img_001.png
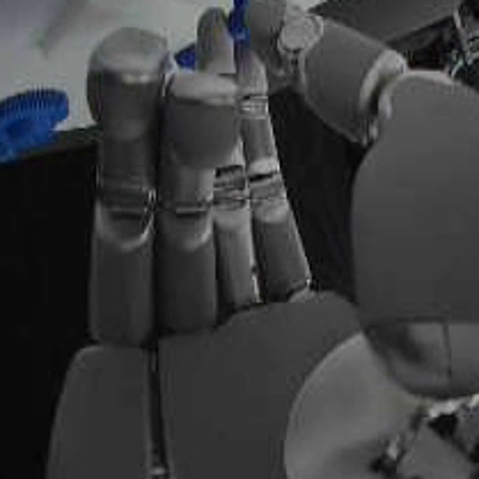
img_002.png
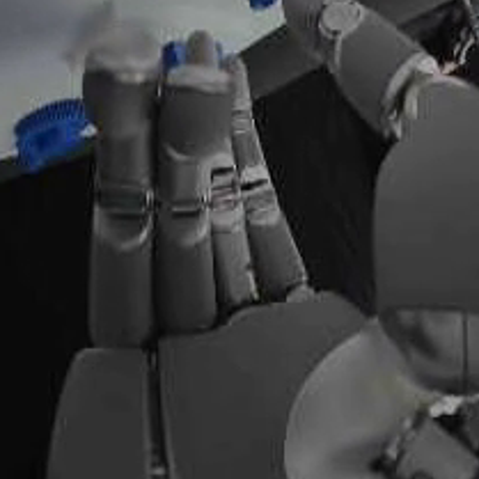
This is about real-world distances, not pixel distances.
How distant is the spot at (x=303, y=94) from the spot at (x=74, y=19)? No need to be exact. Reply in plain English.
That's roughly 178 centimeters.

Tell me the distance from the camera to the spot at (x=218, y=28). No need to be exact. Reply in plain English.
It's 19 centimeters away.

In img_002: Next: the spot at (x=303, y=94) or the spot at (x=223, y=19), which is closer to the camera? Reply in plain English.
The spot at (x=223, y=19), it seems.

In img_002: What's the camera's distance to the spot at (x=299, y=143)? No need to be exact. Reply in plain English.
The camera is 162 centimeters from the spot at (x=299, y=143).

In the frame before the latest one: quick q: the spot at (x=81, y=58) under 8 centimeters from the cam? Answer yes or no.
No.

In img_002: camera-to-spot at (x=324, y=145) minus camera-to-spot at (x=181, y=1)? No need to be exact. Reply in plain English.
About 162 centimeters further away.

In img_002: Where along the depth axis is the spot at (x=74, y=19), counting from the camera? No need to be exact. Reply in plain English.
12 centimeters from the camera.

